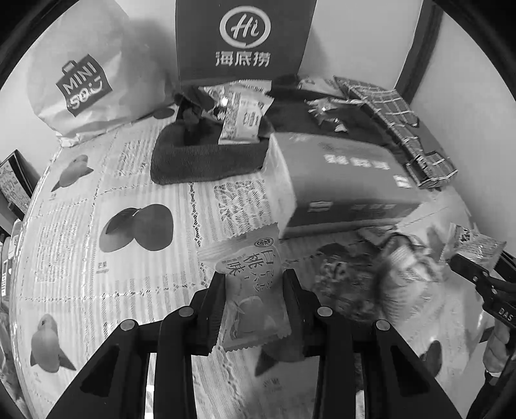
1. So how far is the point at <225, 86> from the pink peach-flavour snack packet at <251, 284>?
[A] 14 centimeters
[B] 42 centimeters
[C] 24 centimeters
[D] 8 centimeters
C
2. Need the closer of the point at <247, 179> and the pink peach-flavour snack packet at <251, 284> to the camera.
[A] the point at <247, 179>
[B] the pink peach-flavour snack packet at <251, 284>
B
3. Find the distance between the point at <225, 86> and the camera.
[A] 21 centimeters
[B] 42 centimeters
A
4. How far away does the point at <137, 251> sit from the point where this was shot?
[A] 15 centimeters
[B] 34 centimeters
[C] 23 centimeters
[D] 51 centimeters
A
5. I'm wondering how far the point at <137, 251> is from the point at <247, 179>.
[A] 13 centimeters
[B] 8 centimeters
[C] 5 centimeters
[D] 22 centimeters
A
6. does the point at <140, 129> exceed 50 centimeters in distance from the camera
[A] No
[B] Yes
A
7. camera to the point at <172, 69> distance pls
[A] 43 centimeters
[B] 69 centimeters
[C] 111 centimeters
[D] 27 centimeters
D
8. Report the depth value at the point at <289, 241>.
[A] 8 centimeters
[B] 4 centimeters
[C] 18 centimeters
C
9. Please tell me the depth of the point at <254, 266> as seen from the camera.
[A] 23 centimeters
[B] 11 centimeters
B
